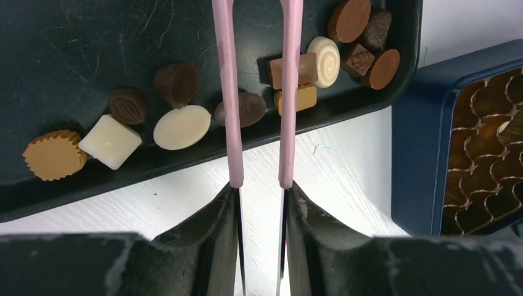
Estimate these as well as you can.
From the camera's perspective, does the hand sit right or left of the tray at (84, 47)?
Answer:
right
With the tray at (84, 47) as the fixed target, is the white cube at (111, 141) moved down or up in the image?
Answer:
up
Would the white cube at (111, 141) need to move right or left in this photo to end up aligned with the gripper?
Answer:
right
